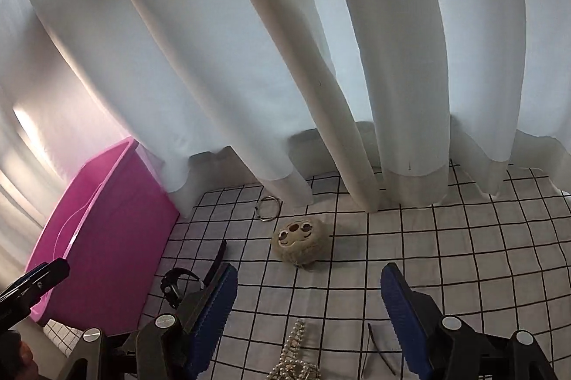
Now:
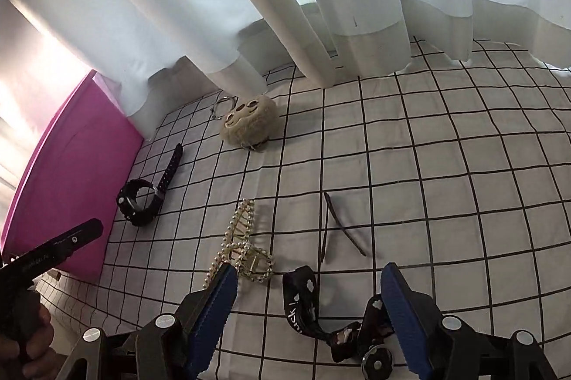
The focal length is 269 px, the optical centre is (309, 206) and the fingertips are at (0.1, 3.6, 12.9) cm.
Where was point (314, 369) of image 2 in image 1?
out of view
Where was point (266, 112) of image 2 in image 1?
[320, 240]
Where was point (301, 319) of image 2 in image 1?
out of view
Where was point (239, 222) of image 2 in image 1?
[294, 340]
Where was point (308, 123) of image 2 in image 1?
[354, 250]
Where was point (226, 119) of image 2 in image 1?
[279, 235]
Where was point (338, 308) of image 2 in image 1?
out of view
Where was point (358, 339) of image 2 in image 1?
out of view
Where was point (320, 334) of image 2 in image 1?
out of view
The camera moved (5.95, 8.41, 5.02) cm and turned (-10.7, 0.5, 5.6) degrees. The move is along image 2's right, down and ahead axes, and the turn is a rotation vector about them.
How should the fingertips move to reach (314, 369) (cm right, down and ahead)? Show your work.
Match in image 1: out of view, so can't triangulate
Estimated depth ≈ 18.9 cm
Right of the camera ≈ 0.4 cm
Down from the camera ≈ 13.2 cm
From the fingertips = (right, down, depth) - fingertips = (0.4, 13.2, 18.9) - (0.1, 3.6, 12.9) = (0.3, 9.6, 6.0) cm
Between the fingers? no
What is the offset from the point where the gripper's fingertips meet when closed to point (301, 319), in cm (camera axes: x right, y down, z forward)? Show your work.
Match in image 1: out of view, so can't triangulate
Estimated depth ≈ 19.1 cm
Right of the camera ≈ -0.6 cm
Down from the camera ≈ 8.5 cm
From the fingertips = (right, down, depth) - fingertips = (-0.6, 8.5, 19.1) - (0.1, 3.6, 12.9) = (-0.7, 4.9, 6.2) cm
Between the fingers? no
